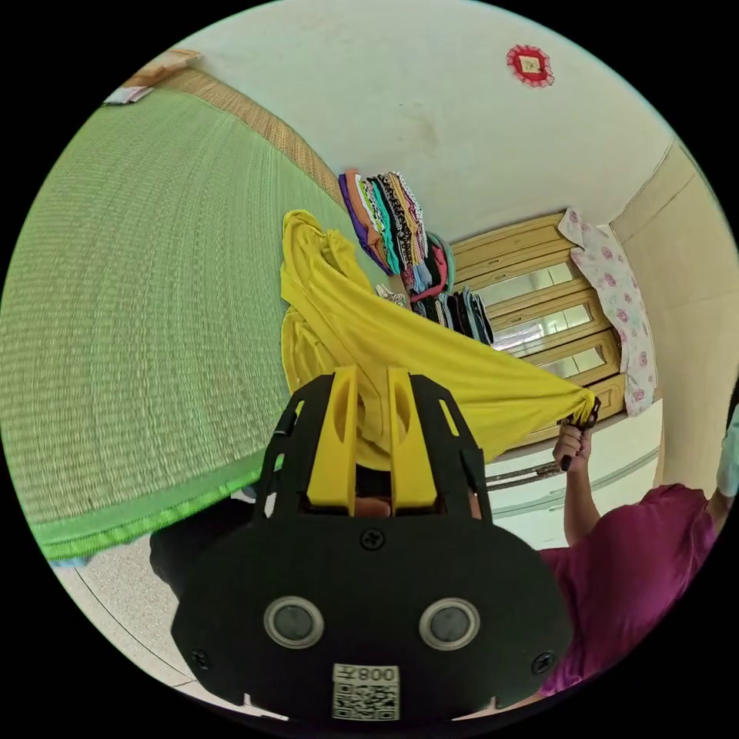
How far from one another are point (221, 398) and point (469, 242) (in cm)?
245.1

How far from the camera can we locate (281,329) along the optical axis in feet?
1.12

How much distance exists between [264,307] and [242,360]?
109mm

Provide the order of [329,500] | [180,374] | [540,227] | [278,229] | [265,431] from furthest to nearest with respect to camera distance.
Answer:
[540,227]
[278,229]
[265,431]
[180,374]
[329,500]

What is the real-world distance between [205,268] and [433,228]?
79.28 inches

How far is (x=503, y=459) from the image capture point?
5.881 feet

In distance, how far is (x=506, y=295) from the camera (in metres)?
1.81

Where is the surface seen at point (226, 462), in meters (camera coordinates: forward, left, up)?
(0.201, 0.169, -0.100)

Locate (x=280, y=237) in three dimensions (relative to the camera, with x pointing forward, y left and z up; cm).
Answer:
(39.3, 20.6, 30.2)

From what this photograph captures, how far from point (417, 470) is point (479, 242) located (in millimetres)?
2479

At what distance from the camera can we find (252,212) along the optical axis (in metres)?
0.33

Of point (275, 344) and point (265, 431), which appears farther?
point (275, 344)

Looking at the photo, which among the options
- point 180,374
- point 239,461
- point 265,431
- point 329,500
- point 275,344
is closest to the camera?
point 329,500

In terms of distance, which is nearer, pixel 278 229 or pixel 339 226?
pixel 278 229

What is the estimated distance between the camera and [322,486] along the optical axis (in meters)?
0.06

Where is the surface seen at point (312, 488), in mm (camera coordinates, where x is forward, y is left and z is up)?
(63, 20, -37)

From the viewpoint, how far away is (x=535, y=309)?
1.71 m

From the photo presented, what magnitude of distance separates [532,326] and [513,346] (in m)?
0.29

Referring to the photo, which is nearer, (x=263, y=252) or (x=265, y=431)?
(x=265, y=431)

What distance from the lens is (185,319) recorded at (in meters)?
0.19

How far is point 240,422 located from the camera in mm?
233

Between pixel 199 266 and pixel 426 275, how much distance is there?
159.8cm

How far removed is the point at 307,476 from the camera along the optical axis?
67 millimetres
